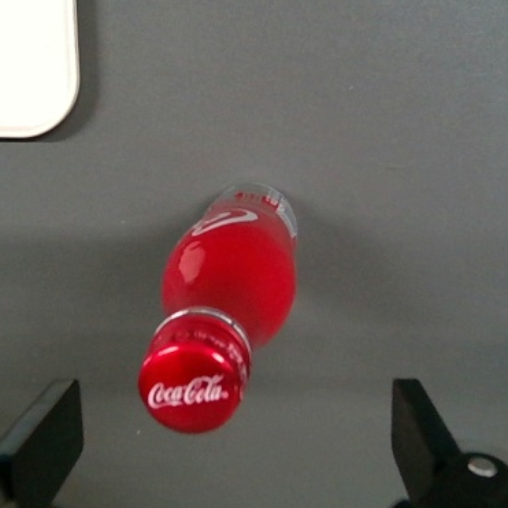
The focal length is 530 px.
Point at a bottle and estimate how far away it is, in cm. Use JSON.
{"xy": [227, 289], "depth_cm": 16.9}
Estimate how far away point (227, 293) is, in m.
0.167
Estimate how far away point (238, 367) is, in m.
0.133
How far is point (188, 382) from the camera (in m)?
0.129
